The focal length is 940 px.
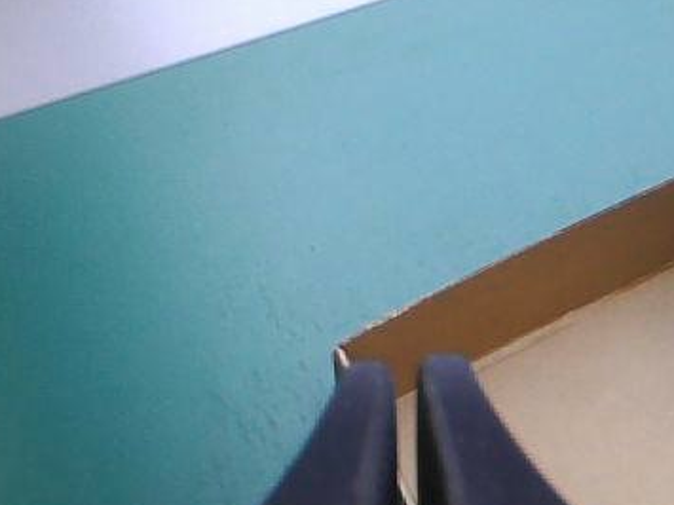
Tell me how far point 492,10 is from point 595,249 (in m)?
0.24

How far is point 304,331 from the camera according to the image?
1.830 ft

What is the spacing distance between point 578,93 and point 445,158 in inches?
4.13

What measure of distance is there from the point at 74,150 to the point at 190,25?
31.0 cm

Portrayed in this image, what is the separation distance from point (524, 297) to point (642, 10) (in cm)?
27.4

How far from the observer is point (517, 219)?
0.58 meters

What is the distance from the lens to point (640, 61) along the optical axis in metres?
0.63

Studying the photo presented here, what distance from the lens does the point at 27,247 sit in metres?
0.60

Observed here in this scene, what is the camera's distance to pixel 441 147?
61.0 cm

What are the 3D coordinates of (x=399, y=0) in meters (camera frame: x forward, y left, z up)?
(0.672, -0.045, 0.184)

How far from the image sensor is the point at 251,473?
1.715 ft

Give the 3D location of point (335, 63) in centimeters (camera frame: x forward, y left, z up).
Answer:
(64.8, 0.1, 13.2)

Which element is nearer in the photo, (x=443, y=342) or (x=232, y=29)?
(x=443, y=342)

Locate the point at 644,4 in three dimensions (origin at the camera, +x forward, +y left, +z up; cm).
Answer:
(65.4, -22.1, 17.8)

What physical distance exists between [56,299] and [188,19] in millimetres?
409

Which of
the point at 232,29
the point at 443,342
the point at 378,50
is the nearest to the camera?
the point at 443,342

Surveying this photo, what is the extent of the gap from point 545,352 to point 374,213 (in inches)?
5.36

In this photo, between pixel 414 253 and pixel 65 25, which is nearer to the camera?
pixel 414 253

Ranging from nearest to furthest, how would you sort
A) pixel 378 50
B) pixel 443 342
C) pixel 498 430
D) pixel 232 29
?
pixel 498 430
pixel 443 342
pixel 378 50
pixel 232 29

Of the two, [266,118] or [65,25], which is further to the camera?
[65,25]

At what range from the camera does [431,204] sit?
0.59 meters

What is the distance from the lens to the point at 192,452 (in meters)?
0.53

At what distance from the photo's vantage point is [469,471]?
8.9 cm
